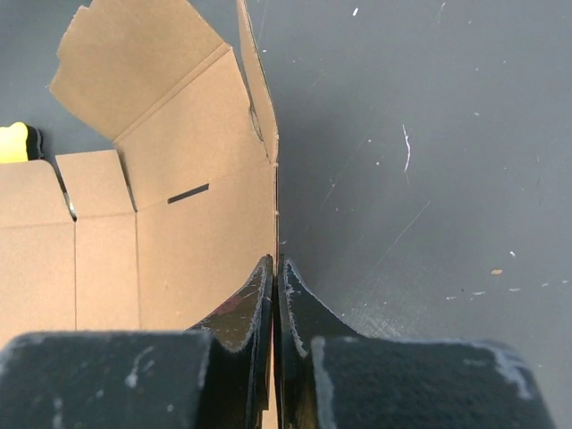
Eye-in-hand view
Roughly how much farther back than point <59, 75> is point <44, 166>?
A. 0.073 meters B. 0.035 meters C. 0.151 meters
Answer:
A.
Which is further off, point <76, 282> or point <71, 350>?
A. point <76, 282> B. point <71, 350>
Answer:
A.
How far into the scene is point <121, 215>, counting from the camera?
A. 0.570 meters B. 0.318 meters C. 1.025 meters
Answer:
B.
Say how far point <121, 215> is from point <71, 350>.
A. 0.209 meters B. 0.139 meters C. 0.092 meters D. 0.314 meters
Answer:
D.
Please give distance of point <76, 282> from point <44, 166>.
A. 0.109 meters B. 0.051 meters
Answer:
A.
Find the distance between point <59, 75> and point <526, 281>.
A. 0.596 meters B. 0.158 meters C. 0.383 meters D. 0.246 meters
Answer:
C.
